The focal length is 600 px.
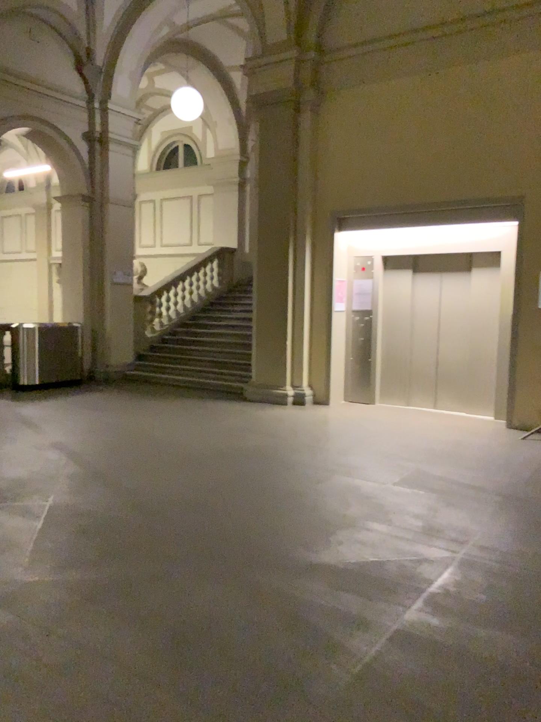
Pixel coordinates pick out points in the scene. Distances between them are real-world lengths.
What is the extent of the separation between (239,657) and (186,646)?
0.23 meters

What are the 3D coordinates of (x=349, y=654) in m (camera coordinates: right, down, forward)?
(0.32, 1.20, 2.39)

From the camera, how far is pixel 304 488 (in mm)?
4523

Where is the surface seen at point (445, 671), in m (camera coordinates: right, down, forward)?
(0.67, 1.21, 2.30)

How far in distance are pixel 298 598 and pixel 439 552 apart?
39.2 inches

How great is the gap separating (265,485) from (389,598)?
1826 mm

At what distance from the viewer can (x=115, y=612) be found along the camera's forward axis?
266 centimetres

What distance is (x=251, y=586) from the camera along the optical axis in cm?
293

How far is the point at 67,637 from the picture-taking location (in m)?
2.46

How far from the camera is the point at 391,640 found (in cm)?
250

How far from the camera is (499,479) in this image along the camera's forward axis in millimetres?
4746

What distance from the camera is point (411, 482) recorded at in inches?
185

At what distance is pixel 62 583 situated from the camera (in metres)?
2.92

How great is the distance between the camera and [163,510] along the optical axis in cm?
396

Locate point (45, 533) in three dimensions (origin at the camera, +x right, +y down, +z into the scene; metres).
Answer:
(-1.32, 1.06, 3.55)
